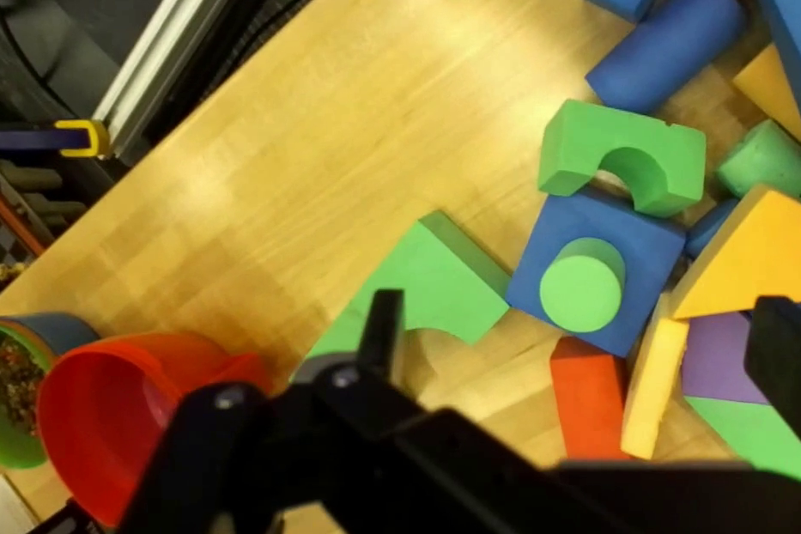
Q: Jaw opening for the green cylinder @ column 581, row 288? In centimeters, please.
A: 3.9 cm.
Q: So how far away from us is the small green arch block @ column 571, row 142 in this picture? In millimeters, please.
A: 303 mm.
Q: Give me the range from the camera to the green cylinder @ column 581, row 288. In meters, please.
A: 0.299 m.
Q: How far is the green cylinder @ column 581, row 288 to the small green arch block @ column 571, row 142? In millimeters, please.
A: 71 mm.
